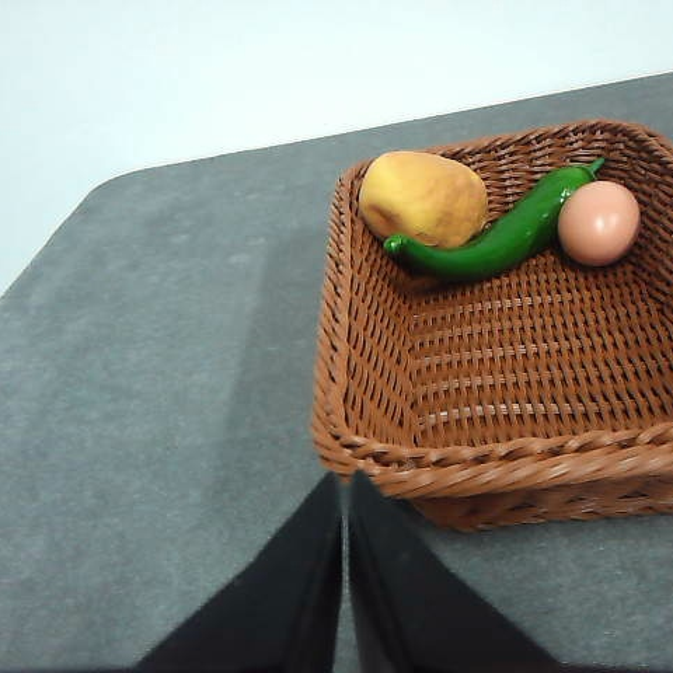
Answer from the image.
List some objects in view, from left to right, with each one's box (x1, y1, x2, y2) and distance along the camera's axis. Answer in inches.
1. yellow mango: [359, 151, 488, 248], 13.7 in
2. pink egg: [558, 181, 639, 266], 13.6 in

